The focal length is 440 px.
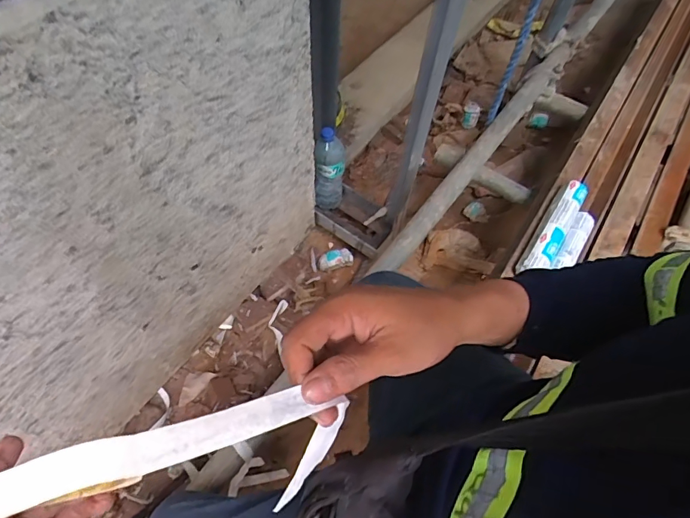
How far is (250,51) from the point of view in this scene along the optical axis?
63.1 cm

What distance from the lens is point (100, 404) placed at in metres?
0.848

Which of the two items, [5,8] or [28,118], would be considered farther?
[28,118]

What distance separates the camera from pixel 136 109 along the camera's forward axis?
20.64 inches

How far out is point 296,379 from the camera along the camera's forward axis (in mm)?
275

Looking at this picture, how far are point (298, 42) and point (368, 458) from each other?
2.031 feet

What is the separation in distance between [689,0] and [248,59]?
1.903m

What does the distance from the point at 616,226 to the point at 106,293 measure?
3.141ft

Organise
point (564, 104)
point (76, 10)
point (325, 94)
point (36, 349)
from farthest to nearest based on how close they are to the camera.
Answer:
point (564, 104) → point (325, 94) → point (36, 349) → point (76, 10)

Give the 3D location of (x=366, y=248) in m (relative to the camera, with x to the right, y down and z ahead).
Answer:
(0.057, -0.028, 1.214)

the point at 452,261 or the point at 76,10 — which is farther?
the point at 452,261

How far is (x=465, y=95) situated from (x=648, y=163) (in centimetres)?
74.5

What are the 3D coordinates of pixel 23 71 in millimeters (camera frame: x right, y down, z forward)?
(-293, -170, 398)

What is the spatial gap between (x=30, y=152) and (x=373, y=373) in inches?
16.51

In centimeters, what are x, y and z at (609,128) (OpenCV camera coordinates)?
(65.6, -32.4, 112.0)

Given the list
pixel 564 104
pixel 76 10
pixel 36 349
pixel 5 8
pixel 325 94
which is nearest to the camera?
pixel 5 8

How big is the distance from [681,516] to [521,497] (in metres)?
0.097

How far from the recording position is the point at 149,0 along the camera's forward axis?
459mm

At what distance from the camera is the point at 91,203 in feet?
1.796

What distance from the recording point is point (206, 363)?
1119mm

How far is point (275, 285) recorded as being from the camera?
1.154m

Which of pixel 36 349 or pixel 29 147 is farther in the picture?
pixel 36 349

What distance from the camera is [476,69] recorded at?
173.0 cm
